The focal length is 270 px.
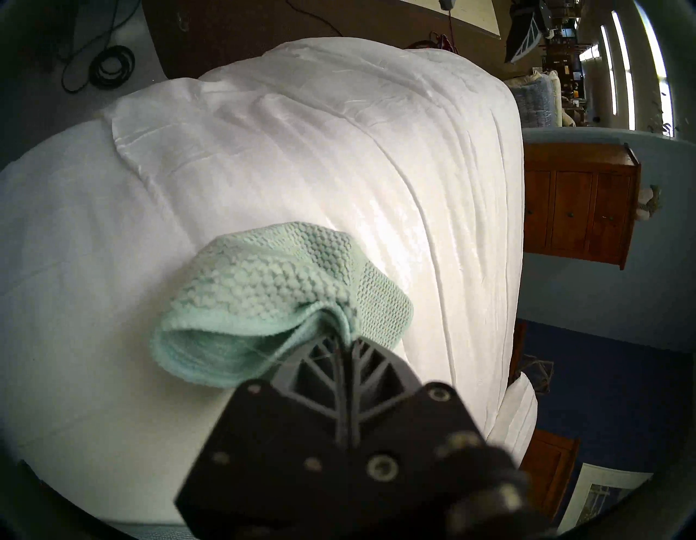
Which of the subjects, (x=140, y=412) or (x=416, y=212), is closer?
(x=140, y=412)

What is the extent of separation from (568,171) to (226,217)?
1752mm

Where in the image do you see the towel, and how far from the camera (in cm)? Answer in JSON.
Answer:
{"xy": [271, 298], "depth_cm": 11.3}

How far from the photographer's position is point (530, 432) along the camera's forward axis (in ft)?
3.700

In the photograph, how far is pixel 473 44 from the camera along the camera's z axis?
2310mm

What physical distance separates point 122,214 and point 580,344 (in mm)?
2927

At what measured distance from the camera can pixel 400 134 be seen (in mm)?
279

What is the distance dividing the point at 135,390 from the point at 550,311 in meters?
2.852

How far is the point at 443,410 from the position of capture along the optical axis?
0.217ft

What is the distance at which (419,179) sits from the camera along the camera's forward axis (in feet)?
0.938

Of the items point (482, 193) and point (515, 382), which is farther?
point (515, 382)

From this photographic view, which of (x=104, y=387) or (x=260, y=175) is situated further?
(x=260, y=175)

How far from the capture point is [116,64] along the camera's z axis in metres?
0.492

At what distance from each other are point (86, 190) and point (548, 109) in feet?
12.398

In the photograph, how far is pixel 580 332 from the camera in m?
2.045

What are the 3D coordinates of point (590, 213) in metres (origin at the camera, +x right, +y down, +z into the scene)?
(1.365, -0.284, 1.252)

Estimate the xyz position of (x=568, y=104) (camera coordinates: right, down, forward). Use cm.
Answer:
(518.0, -370.8, 494.0)

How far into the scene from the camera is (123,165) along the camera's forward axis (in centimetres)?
16.7
